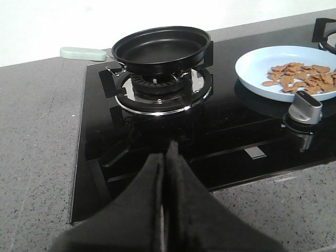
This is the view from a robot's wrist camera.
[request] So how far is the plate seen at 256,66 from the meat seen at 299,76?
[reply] around 0.081 m
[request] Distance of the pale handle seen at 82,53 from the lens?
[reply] around 0.360 m
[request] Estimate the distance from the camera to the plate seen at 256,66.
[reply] around 0.494 m
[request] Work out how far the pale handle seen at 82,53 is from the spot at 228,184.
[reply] around 0.259 m
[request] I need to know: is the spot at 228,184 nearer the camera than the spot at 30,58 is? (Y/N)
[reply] Y
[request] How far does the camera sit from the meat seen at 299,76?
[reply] around 0.441 m
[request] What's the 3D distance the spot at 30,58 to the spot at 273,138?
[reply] around 0.615 m
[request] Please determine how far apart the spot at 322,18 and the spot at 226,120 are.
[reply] around 0.323 m
